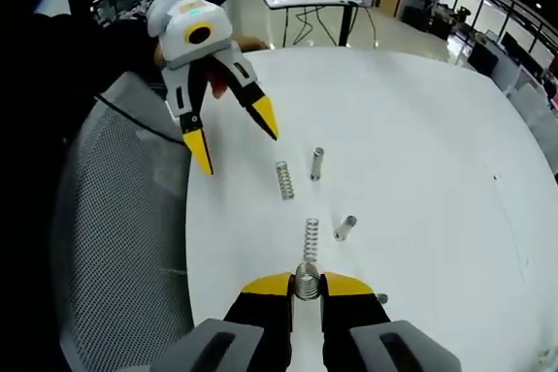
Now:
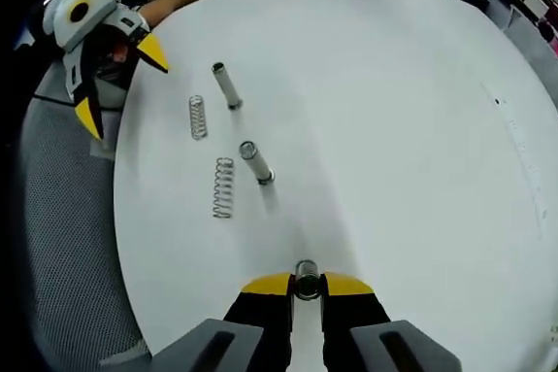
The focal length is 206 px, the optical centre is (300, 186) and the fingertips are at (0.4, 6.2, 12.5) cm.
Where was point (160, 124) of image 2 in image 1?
[246, 176]
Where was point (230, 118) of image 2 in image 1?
[311, 186]
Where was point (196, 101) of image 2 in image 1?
[281, 164]
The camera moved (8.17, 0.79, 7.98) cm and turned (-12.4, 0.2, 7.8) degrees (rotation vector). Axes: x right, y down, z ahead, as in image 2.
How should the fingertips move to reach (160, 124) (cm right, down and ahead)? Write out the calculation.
Same point in image 1: (246, 176)
Lens distortion: too large to triangulate
Estimated depth ≈ 19.6 cm
Right of the camera ≈ -16.6 cm
Down from the camera ≈ -7.3 cm
From the fingertips = (right, down, depth) - fingertips = (-16.6, -7.3, 19.6) - (0.4, 6.2, 12.5) = (-17.0, -13.5, 7.1) cm
Between the fingers? no
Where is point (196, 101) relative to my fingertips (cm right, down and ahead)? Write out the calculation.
Same point in image 1: (281, 164)
Lens distortion: too large to triangulate
Estimated depth ≈ 20.1 cm
Right of the camera ≈ -11.9 cm
Down from the camera ≈ -9.7 cm
From the fingertips = (right, down, depth) - fingertips = (-11.9, -9.7, 20.1) - (0.4, 6.2, 12.5) = (-12.3, -15.9, 7.6) cm
Between the fingers? no
